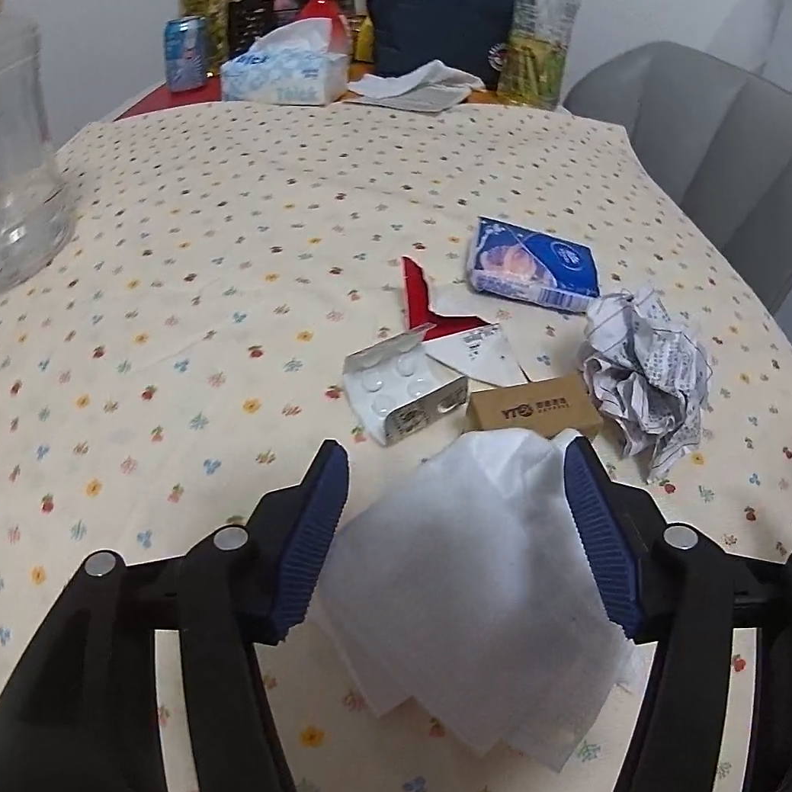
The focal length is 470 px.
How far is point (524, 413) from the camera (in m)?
0.166
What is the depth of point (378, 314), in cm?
24.0
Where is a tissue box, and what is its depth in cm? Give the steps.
Pixel: (514, 262)
Endpoints: (470, 251), (596, 281)
Apparent span = √((596 − 470)² + (281 − 251)²) = 130 px
Real span ≈ 7.5 cm
Distance = focal length × real span ÷ apparent span = 470 × 7.5 ÷ 130 = 27.1 cm
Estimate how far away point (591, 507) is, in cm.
9.4
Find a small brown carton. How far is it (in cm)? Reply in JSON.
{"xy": [549, 407], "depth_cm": 17.0}
